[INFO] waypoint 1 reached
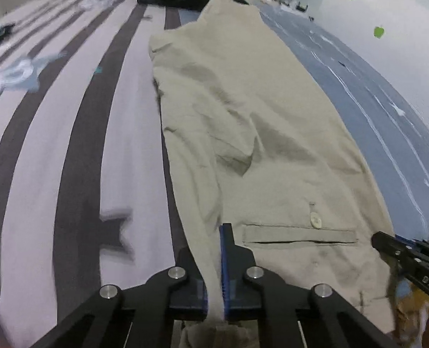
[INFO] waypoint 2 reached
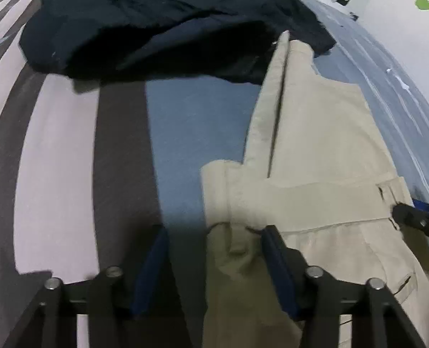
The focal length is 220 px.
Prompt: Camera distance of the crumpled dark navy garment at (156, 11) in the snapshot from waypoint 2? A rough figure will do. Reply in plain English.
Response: The crumpled dark navy garment at (156, 11) in the snapshot from waypoint 2 sits about 13 cm away.

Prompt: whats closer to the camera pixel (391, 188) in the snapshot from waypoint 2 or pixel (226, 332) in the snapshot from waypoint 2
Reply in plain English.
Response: That's pixel (226, 332) in the snapshot from waypoint 2.

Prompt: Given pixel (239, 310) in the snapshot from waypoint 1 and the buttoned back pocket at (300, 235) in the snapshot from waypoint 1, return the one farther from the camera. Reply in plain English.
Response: The buttoned back pocket at (300, 235) in the snapshot from waypoint 1 sits farther back.

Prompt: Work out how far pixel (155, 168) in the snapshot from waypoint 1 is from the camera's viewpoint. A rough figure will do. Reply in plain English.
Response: Estimated at 20 cm.

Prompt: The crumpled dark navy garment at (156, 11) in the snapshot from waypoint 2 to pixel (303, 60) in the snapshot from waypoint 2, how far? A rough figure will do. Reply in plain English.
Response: My estimate is 14 cm.

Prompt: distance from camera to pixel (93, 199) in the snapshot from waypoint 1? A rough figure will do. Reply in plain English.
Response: Roughly 16 cm.

